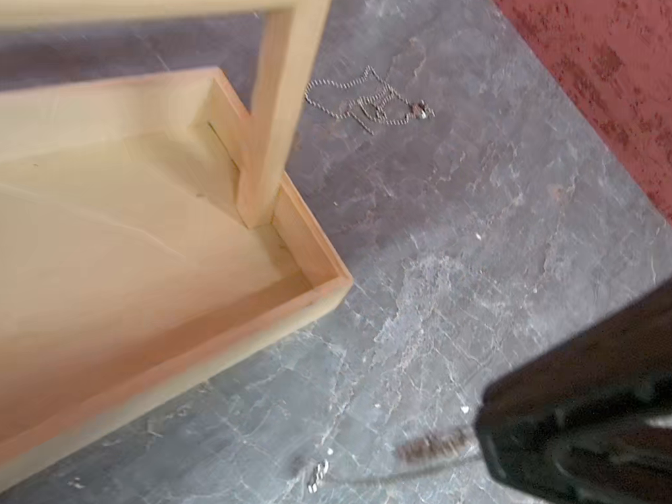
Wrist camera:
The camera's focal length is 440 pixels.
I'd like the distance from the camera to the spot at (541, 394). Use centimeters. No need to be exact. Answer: 7 cm
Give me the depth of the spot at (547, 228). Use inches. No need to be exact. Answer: 15 in
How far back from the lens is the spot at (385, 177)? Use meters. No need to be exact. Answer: 0.35 m
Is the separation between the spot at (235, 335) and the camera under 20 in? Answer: yes
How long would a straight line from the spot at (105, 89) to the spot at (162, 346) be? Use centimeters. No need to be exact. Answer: 13 cm
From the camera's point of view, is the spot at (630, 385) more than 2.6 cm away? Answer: yes
